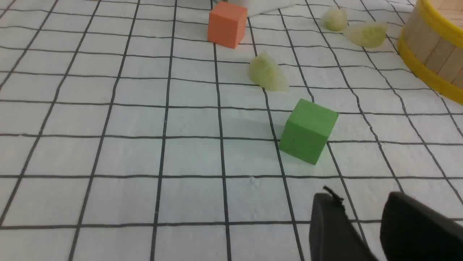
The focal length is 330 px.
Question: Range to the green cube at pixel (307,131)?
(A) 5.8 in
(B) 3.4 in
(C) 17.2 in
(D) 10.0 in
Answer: D

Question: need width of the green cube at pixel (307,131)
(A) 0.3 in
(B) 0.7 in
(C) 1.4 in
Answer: C

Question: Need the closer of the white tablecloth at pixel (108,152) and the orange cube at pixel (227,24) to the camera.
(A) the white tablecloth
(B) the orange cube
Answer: A

